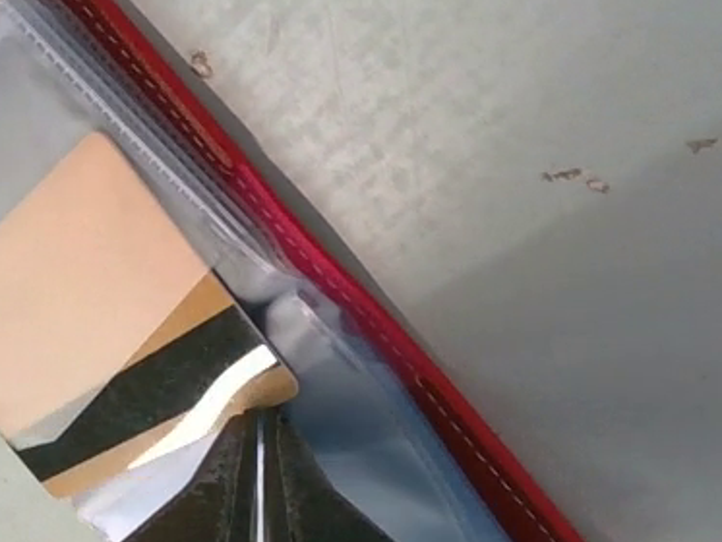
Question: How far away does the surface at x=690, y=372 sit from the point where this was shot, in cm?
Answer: around 11.4 centimetres

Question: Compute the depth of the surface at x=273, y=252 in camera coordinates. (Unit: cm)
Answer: around 13.3 centimetres

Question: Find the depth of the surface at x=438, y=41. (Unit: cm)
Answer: around 11.1 centimetres

